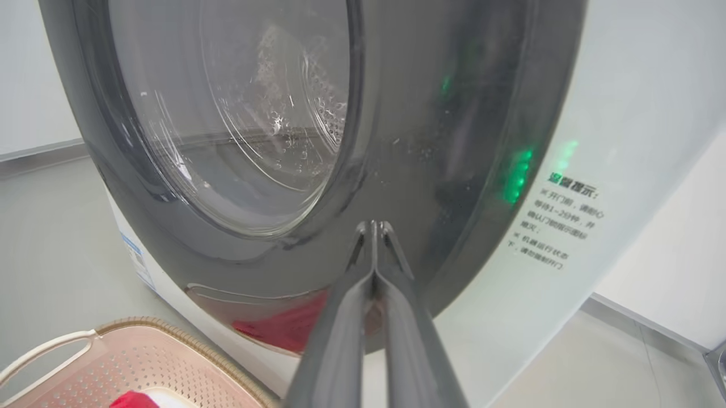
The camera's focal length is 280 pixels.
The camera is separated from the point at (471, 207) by 12.4 centimetres.
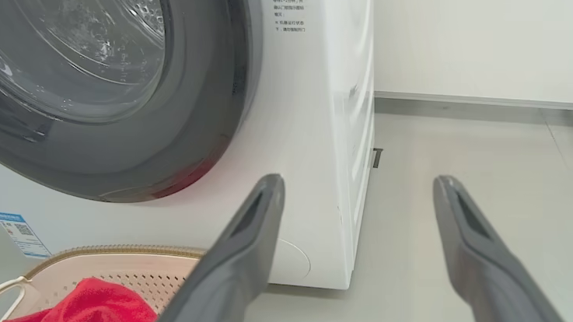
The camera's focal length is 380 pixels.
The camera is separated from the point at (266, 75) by 38.3 centimetres.
